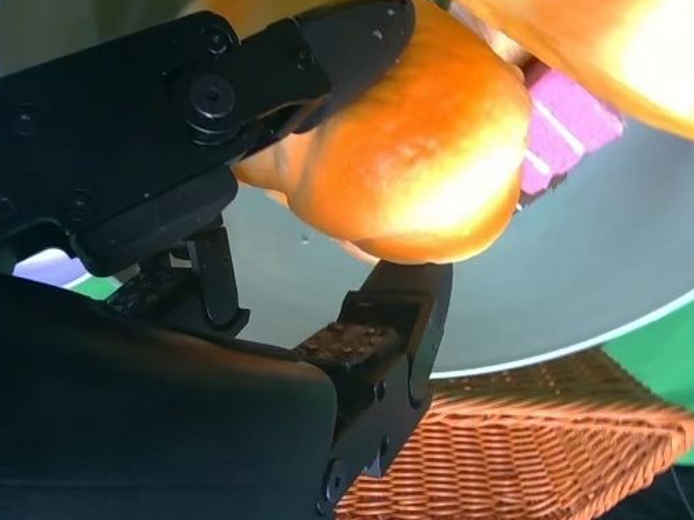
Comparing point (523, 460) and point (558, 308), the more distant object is point (523, 460).
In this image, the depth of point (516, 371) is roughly 0.27 m.
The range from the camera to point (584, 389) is 0.26 m.
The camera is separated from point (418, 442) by 0.40 m.
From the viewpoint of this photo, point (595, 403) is 0.25 m away.
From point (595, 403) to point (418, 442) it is 0.17 m.
